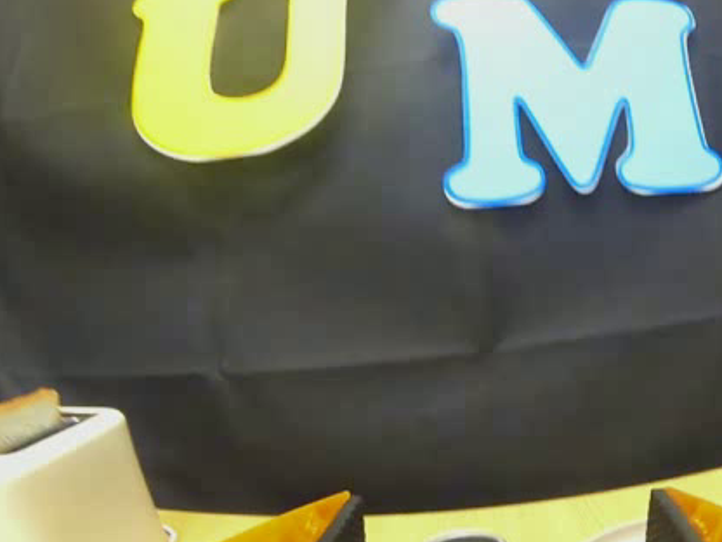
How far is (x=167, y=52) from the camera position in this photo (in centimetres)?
61.5

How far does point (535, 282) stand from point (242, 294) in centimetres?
29.8

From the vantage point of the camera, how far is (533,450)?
20.92 inches

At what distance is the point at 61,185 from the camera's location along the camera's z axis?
2.029ft

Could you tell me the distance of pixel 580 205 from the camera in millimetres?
541

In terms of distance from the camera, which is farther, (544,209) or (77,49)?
(77,49)

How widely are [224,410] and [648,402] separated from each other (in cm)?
44.5

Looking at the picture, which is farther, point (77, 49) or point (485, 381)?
point (77, 49)

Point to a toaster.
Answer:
(39, 506)

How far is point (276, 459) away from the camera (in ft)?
1.871

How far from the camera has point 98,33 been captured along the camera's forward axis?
2.082ft

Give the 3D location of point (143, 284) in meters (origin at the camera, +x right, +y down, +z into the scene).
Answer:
(-0.243, 0.015, 0.599)

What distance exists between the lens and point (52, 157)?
622 mm

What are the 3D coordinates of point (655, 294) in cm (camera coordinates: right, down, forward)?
(29.7, 2.8, 52.4)

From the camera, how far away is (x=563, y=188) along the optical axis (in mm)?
544

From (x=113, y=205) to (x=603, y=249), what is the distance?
1.765 ft

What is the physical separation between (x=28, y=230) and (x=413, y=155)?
1.586 feet
